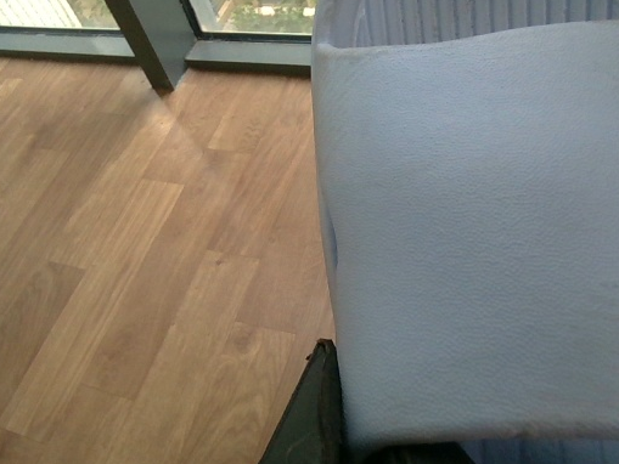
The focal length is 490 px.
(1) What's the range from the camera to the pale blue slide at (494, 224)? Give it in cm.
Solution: 7.2 cm
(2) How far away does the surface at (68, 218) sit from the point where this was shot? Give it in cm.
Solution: 99.2 cm
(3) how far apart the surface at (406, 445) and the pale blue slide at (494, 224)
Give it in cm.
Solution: 3.4 cm
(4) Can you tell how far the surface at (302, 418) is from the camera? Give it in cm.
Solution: 6.9 cm
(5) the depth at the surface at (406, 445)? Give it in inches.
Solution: 2.5 in
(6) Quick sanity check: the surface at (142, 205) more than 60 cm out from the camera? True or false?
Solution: True
